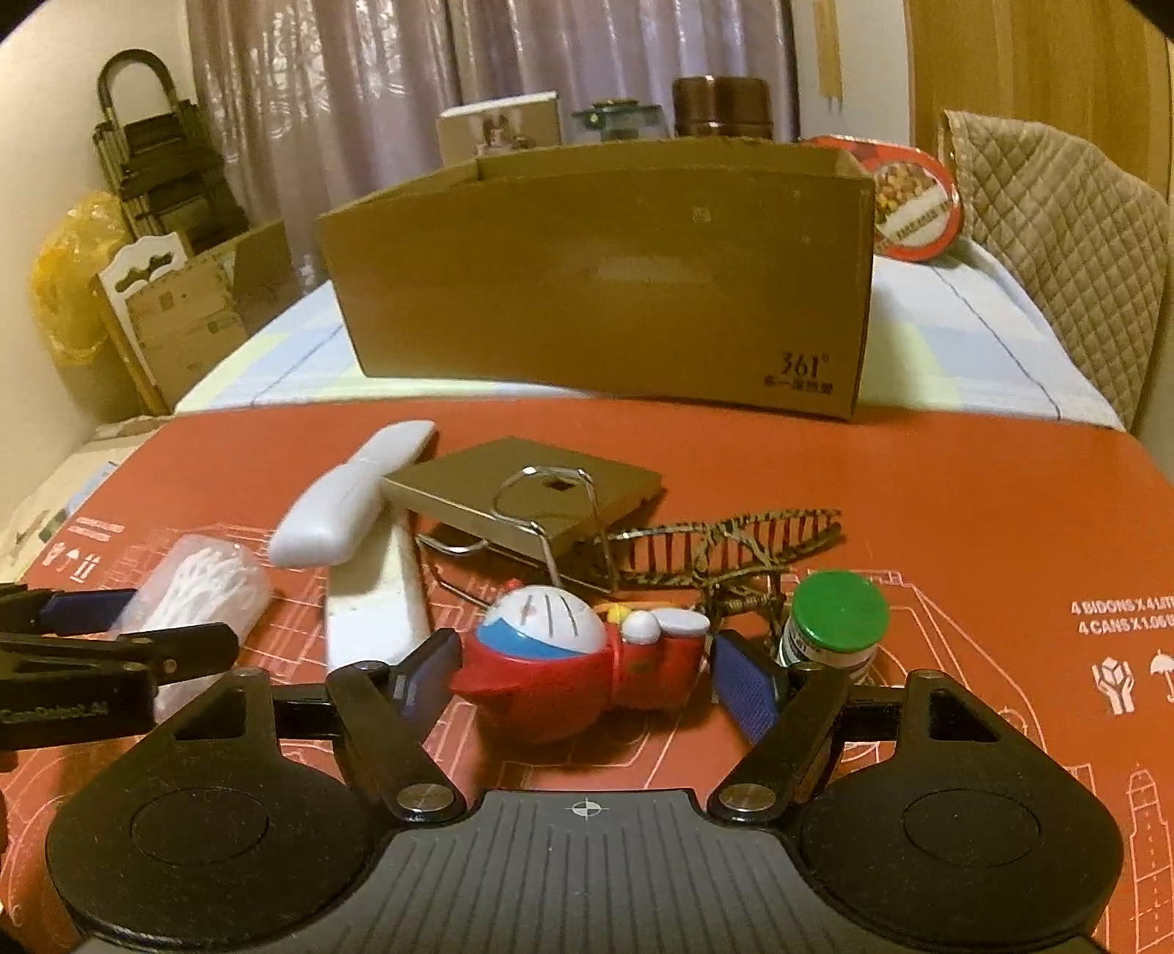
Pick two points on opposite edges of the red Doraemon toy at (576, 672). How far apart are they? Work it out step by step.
Real span ≈ 3.7 cm
Edges: (565, 738), (588, 606)
Span in pixels = √((588 − 565)² + (738 − 606)²) = 134 px
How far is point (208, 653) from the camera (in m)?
0.151
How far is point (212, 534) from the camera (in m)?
0.262
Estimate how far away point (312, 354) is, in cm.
44.0
